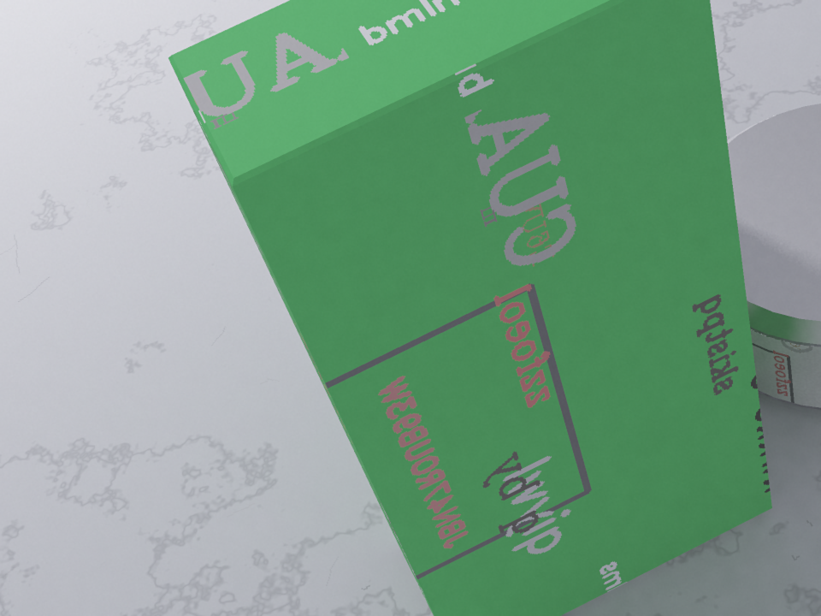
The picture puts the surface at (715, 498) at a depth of 362 millimetres.
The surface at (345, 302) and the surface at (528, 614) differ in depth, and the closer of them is the surface at (345, 302).
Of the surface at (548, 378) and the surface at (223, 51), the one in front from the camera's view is the surface at (223, 51).
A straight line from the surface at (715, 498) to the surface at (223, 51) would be 168 millimetres long.
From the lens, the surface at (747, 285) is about 377 millimetres away.
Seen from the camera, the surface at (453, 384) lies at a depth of 298 millimetres.
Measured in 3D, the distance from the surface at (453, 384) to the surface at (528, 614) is 91 millimetres.
